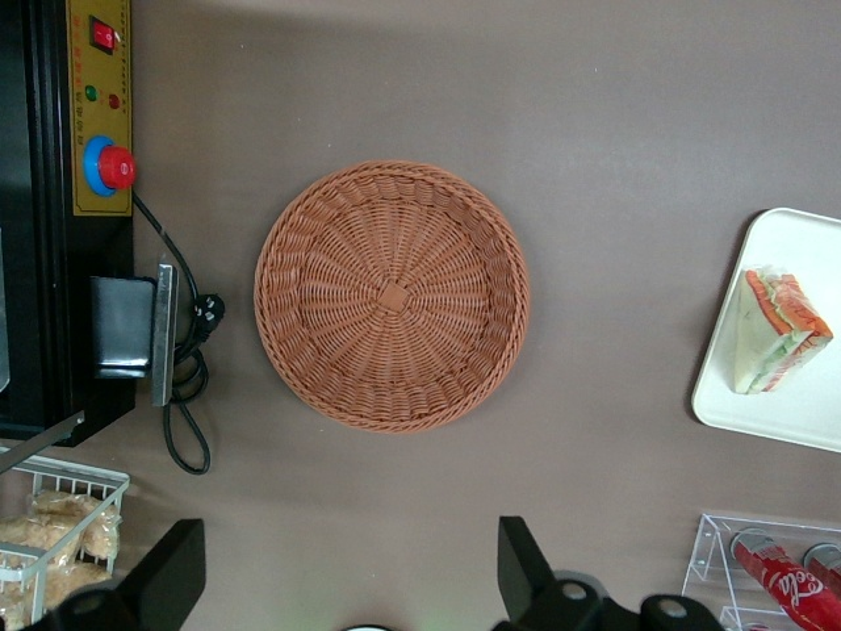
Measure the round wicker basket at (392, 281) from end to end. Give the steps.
Physical span: about 29.0 cm
Opposite edges: (255, 297), (528, 297)
Span in the image = 528 - 255 = 273 px
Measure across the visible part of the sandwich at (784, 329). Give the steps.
Physical span: about 11.9 cm
Opposite edges: (782, 380), (787, 273)
Span in the image = sqrt((787 - 782)^2 + (380 - 273)^2) = 107 px
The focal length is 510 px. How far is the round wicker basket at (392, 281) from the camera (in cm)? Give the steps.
Depth = focal length * physical span / span in the image = 510 * 29.0 / 273 = 54.2 cm
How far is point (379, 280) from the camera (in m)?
0.572
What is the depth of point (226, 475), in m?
0.636
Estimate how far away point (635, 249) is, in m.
0.580
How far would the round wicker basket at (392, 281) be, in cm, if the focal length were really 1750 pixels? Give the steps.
Depth = focal length * physical span / span in the image = 1750 * 29.0 / 273 = 185.9 cm
